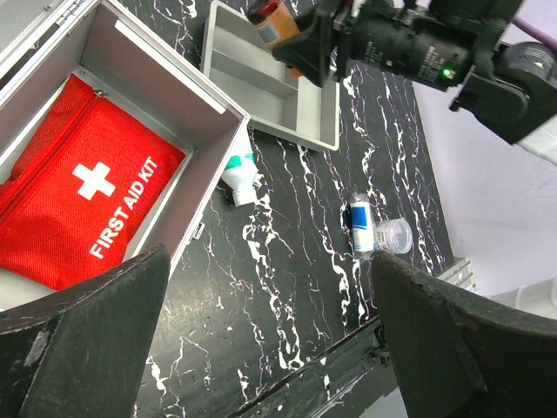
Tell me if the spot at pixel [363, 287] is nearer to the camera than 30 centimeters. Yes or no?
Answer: no
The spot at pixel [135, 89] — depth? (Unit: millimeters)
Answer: 349 millimeters
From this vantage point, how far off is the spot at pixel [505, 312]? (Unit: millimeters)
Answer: 80 millimeters
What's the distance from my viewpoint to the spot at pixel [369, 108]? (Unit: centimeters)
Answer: 66 centimeters
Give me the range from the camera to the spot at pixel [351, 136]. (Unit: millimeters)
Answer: 613 millimeters
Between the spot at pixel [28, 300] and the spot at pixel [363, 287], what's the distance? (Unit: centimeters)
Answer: 47 centimeters
